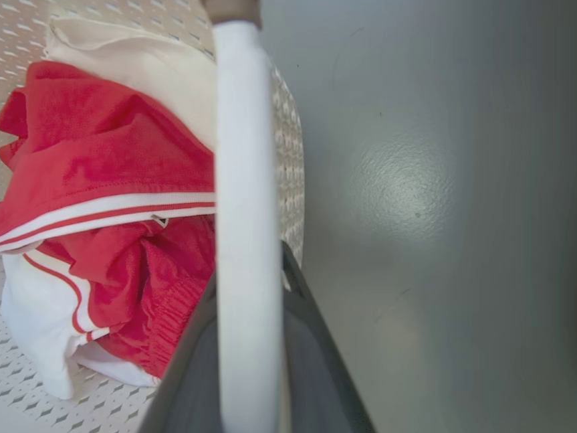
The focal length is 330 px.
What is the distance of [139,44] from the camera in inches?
6.41

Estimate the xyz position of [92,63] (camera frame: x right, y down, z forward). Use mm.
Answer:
(-105, -83, 163)

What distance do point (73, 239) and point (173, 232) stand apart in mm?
51

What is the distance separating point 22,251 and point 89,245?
0.04 meters

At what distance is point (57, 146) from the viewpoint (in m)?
0.14

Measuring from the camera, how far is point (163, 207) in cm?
15.5

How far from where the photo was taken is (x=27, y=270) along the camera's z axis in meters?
0.16

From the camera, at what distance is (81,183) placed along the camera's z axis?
14.0 centimetres

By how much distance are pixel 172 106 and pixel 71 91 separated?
0.05m

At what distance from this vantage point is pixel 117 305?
156mm

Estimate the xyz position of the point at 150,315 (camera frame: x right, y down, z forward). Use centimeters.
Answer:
(-7.0, 5.1, 15.8)

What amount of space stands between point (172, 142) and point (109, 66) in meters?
0.05

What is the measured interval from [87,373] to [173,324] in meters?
0.08

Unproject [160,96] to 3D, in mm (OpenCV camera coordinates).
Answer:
(-68, -64, 168)

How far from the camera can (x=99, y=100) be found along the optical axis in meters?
0.16

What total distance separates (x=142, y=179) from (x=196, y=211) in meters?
0.03

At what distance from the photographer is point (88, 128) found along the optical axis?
152 mm

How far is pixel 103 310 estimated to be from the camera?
156 millimetres
